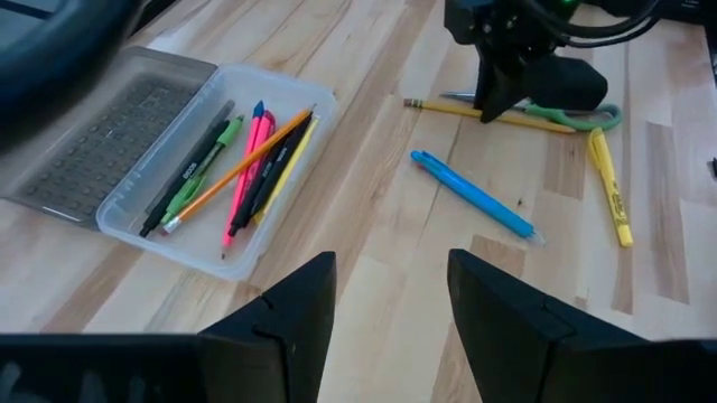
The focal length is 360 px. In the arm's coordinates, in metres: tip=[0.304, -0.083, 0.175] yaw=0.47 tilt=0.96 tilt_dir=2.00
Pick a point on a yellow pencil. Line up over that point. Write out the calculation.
Yellow pencil: pixel (441, 109)
Going straight down, the gripper lands at: (361, 378)
Error right in the picture ≈ 0.091 m
Error up in the picture ≈ 0.274 m
Picture right, in the arm's axes = (cos(yaw), sin(yaw)) = (cos(0.47), sin(0.47)) = (0.892, 0.453)
Picture up, in the arm's axes = (-sin(yaw), cos(yaw)) = (-0.453, 0.892)
Move = error right · picture right + error up · picture up = 0.091 · (0.892, 0.453) + 0.274 · (-0.453, 0.892) = (-0.043, 0.286) m
Target = tip + move = (0.304, -0.083) + (-0.043, 0.286) = (0.261, 0.203) m
Distance to move = √((-0.043)² + 0.286²) = 0.289 m
Already lined up (within 0.02 m)? 0.289 ≥ 0.02, so no
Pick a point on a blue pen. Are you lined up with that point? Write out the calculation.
Blue pen: pixel (476, 196)
Going straight down, the gripper lands at: (361, 378)
Error right in the picture ≈ 0.107 m
Error up in the picture ≈ 0.151 m
Picture right, in the arm's axes = (cos(yaw), sin(yaw)) = (cos(0.47), sin(0.47)) = (0.892, 0.453)
Picture up, in the arm's axes = (-sin(yaw), cos(yaw)) = (-0.453, 0.892)
Move = error right · picture right + error up · picture up = 0.107 · (0.892, 0.453) + 0.151 · (-0.453, 0.892) = (0.027, 0.183) m
Target = tip + move = (0.304, -0.083) + (0.027, 0.183) = (0.331, 0.100) m
Distance to move = √(0.027² + 0.183²) = 0.185 m
Lined up (within 0.02 m)? 0.185 ≥ 0.02, so no
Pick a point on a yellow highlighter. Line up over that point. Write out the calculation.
Yellow highlighter: pixel (611, 184)
Going straight down, the gripper lands at: (361, 378)
Error right in the picture ≈ 0.241 m
Error up in the picture ≈ 0.167 m
Picture right, in the arm's axes = (cos(yaw), sin(yaw)) = (cos(0.47), sin(0.47)) = (0.892, 0.453)
Picture up, in the arm's axes = (-sin(yaw), cos(yaw)) = (-0.453, 0.892)
Move = error right · picture right + error up · picture up = 0.241 · (0.892, 0.453) + 0.167 · (-0.453, 0.892) = (0.139, 0.258) m
Target = tip + move = (0.304, -0.083) + (0.139, 0.258) = (0.443, 0.175) m
Distance to move = √(0.139² + 0.258²) = 0.293 m
Already lined up (within 0.02 m)? 0.293 ≥ 0.02, so no
